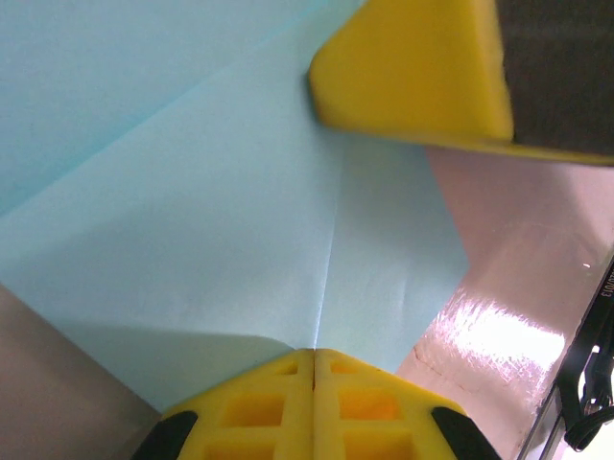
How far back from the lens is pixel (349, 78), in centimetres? 7.5 centimetres
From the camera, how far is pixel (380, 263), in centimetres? 10.8 centimetres
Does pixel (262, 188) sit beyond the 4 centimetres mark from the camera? yes
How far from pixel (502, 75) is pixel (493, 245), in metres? 0.111 metres
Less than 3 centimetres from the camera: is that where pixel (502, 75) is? no
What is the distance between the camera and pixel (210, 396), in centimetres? 6.8 centimetres
